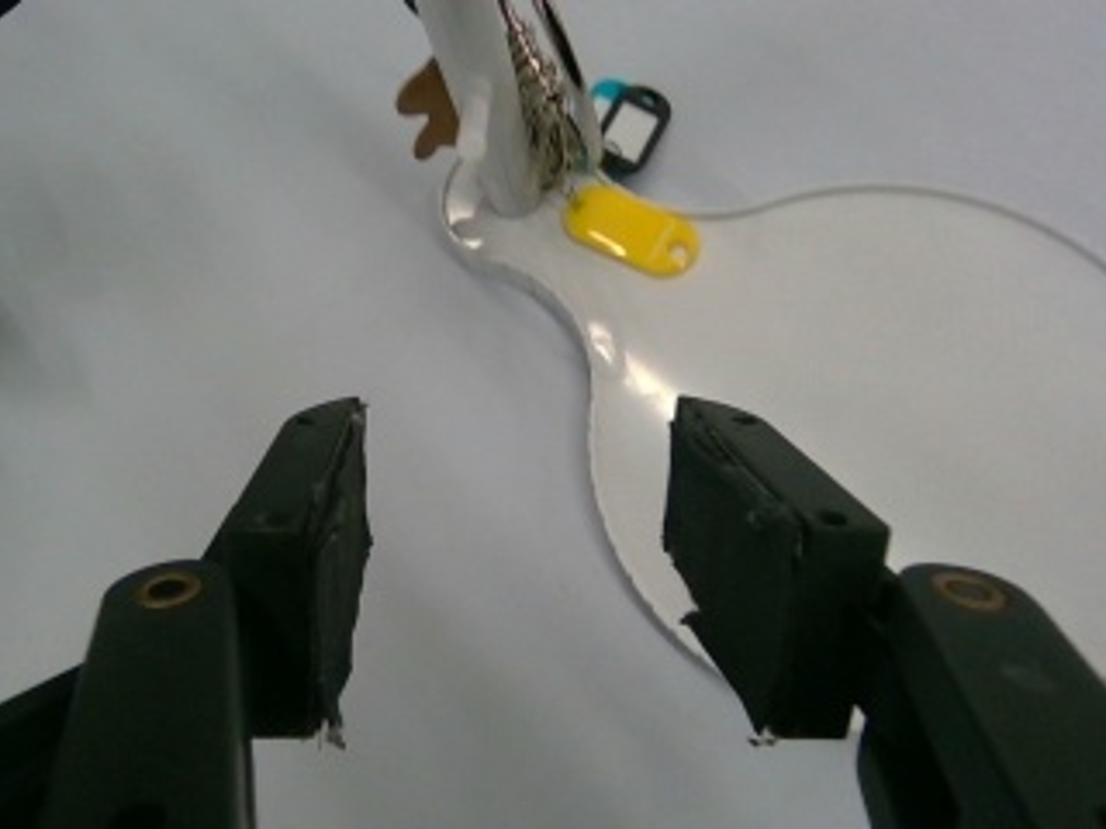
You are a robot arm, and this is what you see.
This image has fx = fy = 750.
- the yellow plastic key tag span across: 2.4 centimetres
- viewer distance to the yellow plastic key tag: 26.3 centimetres
- the yellow plastic key tag overall length: 4.8 centimetres
- line length the white upright post near [492, 105] to the yellow plastic key tag near [630, 229]: 7.4 centimetres
